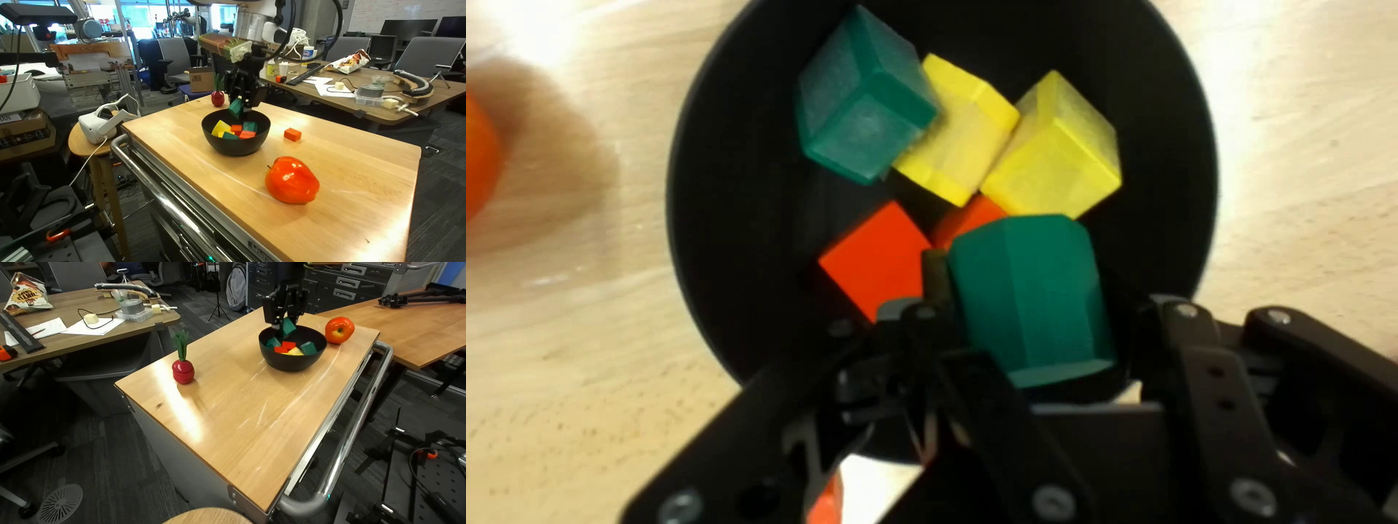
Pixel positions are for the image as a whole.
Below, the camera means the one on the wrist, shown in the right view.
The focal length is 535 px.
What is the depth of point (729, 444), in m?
0.084
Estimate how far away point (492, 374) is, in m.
0.226
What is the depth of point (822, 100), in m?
0.166
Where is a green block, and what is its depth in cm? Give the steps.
Position in the image: (1038, 291)
Edges: (1011, 217), (1052, 384)
Apparent span = sqrt((1052 - 1011)**2 + (384 - 217)**2) = 172 px
True span ~ 4.6 cm
Depth = focal length * true span / apparent span = 535 * 4.6 / 172 = 14.3 cm
